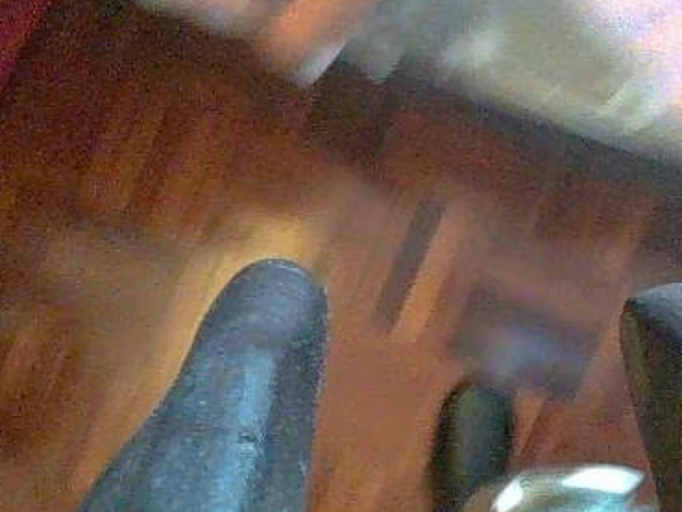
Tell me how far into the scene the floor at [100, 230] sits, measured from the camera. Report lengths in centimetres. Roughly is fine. 74 centimetres
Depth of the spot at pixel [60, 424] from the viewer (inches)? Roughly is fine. 29 inches
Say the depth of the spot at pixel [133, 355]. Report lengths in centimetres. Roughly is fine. 73 centimetres
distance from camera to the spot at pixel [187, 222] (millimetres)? 721 millimetres
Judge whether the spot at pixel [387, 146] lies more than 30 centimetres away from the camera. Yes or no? Yes
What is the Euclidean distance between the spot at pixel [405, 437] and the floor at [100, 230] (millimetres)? 351 millimetres
